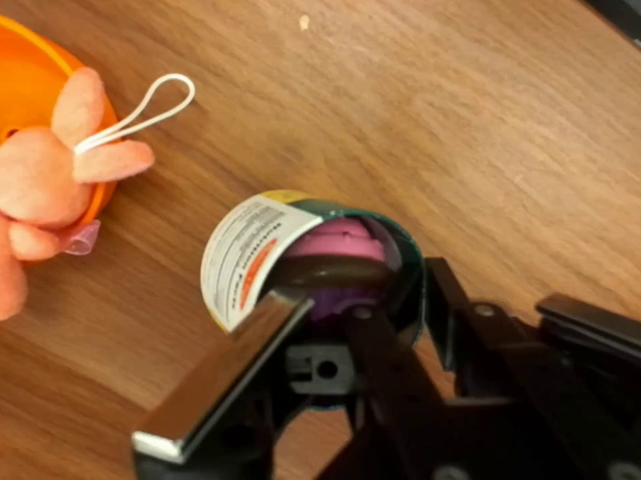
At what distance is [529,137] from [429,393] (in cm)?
16.2

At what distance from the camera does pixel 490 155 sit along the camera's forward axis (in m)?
0.215

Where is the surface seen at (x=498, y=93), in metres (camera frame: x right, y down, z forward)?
(0.077, -0.064, 0.211)

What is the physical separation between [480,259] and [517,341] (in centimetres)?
11.6

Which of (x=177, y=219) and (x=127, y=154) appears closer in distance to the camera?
(x=127, y=154)

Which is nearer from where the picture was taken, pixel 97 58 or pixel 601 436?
pixel 601 436

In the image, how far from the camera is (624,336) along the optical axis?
0.110 metres

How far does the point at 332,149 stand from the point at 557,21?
0.111 m

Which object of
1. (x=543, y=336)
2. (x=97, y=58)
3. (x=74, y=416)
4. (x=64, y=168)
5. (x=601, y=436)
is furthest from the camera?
(x=74, y=416)

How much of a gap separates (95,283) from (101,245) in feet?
0.056

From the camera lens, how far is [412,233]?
0.718ft

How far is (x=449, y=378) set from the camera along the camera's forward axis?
0.306 feet

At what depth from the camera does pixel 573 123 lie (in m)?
0.214

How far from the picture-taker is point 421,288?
0.502 feet

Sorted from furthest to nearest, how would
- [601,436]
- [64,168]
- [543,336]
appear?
[64,168] > [543,336] > [601,436]

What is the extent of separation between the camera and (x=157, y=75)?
0.205 m

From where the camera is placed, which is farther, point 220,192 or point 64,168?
point 220,192

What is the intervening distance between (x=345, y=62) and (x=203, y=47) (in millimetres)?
59

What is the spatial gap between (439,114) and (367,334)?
12.9cm

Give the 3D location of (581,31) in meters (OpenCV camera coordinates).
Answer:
(0.112, -0.090, 0.207)

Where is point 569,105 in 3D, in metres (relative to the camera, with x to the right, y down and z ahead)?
(0.110, -0.059, 0.212)

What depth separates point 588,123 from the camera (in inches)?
8.42

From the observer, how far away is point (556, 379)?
0.302 ft
